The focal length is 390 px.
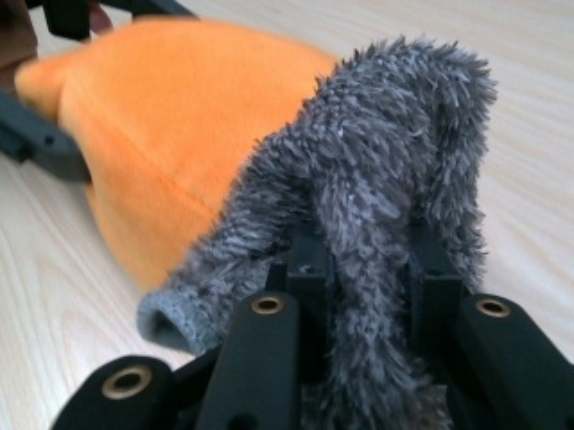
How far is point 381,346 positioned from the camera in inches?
2.90

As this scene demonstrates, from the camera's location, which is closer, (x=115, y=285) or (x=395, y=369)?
(x=395, y=369)

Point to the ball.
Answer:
(171, 126)

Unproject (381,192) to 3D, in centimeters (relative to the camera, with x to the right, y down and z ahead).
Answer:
(2.0, -0.5, 8.1)

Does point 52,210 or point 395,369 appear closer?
point 395,369

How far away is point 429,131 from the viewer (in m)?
0.084

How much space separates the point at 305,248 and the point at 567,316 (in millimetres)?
144

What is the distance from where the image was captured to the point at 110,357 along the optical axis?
0.178m

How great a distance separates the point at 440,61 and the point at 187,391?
8.1 centimetres

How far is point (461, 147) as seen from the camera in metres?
0.086

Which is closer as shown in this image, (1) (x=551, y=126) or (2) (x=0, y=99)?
(2) (x=0, y=99)

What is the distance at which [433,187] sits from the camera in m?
0.090

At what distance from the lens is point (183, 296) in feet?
0.312

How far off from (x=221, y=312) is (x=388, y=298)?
38 millimetres

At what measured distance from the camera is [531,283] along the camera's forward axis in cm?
16.9

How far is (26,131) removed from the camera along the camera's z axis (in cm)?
13.1

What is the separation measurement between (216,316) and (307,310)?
0.026 metres

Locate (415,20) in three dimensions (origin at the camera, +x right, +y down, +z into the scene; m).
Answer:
(0.115, -0.174, 0.338)

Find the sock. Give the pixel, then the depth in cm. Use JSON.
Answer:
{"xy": [377, 180], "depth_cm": 8.1}
